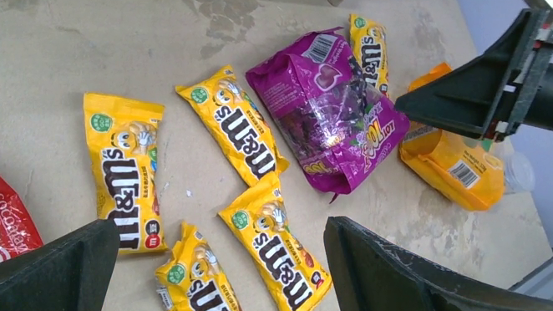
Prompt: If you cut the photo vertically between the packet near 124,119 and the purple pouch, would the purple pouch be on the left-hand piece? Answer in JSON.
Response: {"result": "no"}

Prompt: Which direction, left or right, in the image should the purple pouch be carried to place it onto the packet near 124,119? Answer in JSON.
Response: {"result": "left"}

